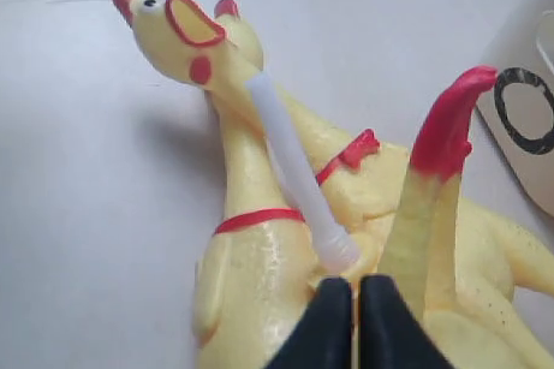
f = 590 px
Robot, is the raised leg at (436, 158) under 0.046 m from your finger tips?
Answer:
nope
